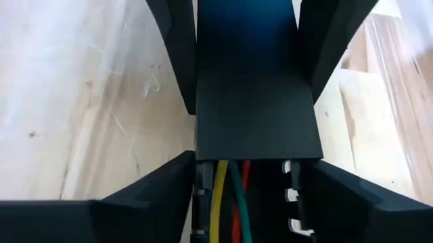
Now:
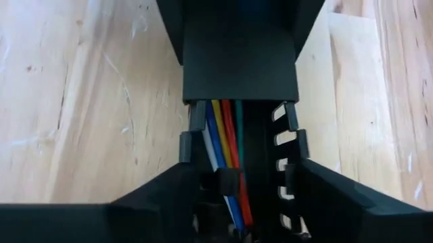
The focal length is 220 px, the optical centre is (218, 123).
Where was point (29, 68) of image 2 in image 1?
[32, 134]
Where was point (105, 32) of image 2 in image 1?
[116, 93]
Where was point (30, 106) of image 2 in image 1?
[29, 178]
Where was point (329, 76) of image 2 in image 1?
[344, 133]
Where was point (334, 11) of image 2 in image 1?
[342, 67]
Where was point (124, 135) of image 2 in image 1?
hidden
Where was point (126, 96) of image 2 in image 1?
[136, 162]
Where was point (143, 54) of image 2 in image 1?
[155, 115]
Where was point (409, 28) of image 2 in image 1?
[413, 82]
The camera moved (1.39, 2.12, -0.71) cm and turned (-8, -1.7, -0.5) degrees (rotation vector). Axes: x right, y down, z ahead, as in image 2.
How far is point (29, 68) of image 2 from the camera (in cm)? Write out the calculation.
In image 1: (32, 134)
Lens distortion: small
Without the rotation = (32, 134) rotated by (8, 1.7, 0.5) degrees = (42, 102)
Shift in y = 102 - 68 = 34 px
Pixels from centre = 102 - 123 = -21 px
Depth = (focal length * move down - pixels from centre * move ahead) / shift = (220 * 2.12 - (-21) * (-0.71)) / 34 = (466.4 - 14.91) / 34 = 451.49 / 34 = 13.3 cm
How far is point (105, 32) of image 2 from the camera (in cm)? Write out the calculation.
In image 1: (116, 93)
Lens distortion: small
Without the rotation = (116, 93) rotated by (8, 1.7, 0.5) degrees = (121, 61)
Shift in y = 61 - 32 = 29 px
Pixels from centre = 61 - 123 = -62 px
Depth = (focal length * move down - pixels from centre * move ahead) / shift = (220 * 2.12 - (-62) * (-0.71)) / 29 = (466.4 - 44.02) / 29 = 422.38 / 29 = 14.6 cm
